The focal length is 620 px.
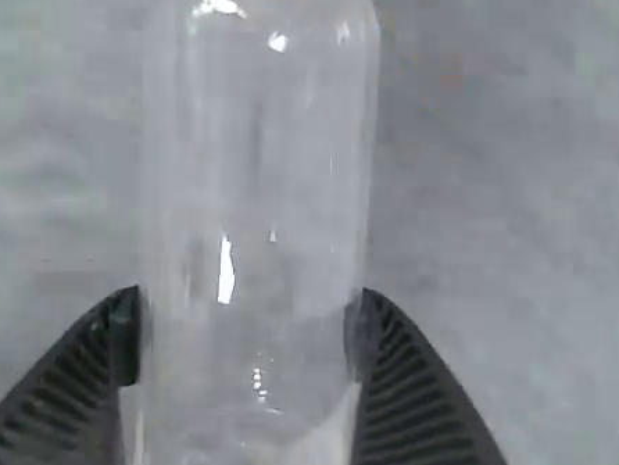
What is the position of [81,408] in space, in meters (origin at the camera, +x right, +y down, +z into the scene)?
(-0.035, 0.027, 0.095)

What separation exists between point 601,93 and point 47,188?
0.232 m

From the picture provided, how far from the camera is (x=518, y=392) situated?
0.296 metres

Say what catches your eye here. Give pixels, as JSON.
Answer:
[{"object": "clear bottle", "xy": [256, 140]}]

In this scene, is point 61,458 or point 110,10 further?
point 110,10

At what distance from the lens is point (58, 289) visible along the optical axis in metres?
0.236

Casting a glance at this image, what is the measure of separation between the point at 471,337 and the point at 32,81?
210mm

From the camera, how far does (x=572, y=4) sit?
0.265m

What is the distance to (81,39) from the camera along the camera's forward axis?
22.4 centimetres

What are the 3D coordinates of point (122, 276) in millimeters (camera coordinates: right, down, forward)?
(-73, 17, 241)

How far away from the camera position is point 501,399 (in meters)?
0.294

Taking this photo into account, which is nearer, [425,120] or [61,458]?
[61,458]

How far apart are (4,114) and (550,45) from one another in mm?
219

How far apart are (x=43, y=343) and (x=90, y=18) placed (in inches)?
4.88

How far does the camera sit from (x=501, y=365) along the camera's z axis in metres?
0.291

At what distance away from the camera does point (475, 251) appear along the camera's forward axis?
0.276m

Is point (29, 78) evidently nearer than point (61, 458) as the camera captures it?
No

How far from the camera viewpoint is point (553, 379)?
0.299 meters
